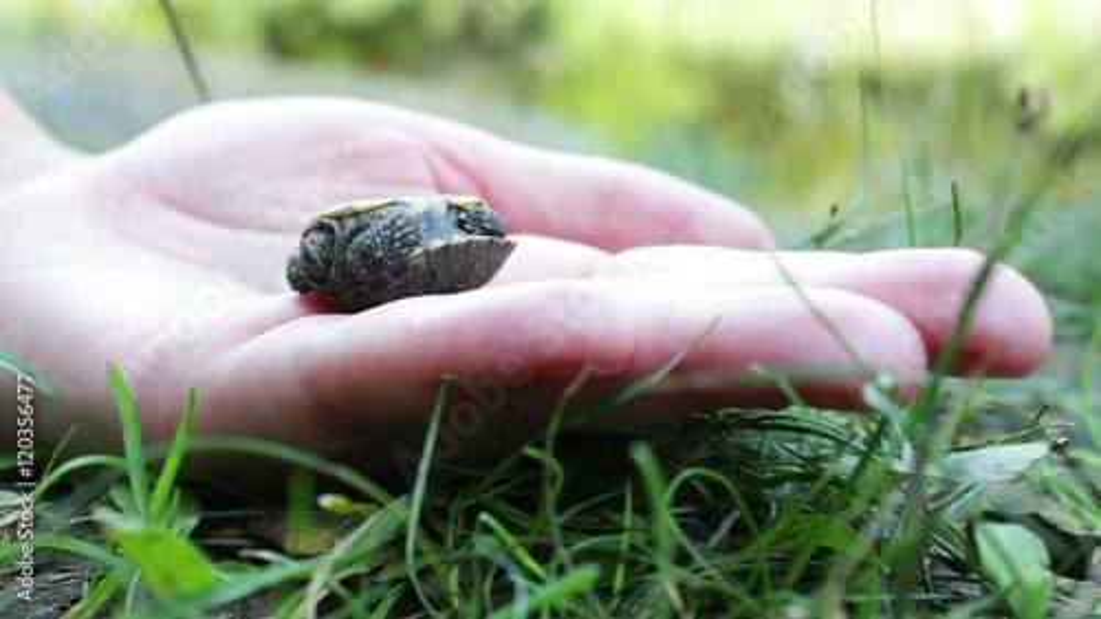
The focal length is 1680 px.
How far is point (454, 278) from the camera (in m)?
0.237
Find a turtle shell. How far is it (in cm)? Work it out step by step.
Location: (399, 250)
Endpoints: (287, 265), (511, 241)
Size in the image = √((511 - 287)² + (265 - 241)²) = 225 px
Physical size ≈ 3.2 cm
Distance = focal length · physical size / size in the image = 1680 · 3.2 / 225 = 23.9 cm
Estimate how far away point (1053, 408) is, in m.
0.284
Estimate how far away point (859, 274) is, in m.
0.196
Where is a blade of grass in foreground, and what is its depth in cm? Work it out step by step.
Location: (131, 441)
Endpoints: (113, 364), (146, 518)
Size in the image = √((146 - 113)² + (518 - 364)²) = 157 px
Physical size ≈ 1.8 cm
Distance = focal length · physical size / size in the image = 1680 · 1.8 / 157 = 19.3 cm
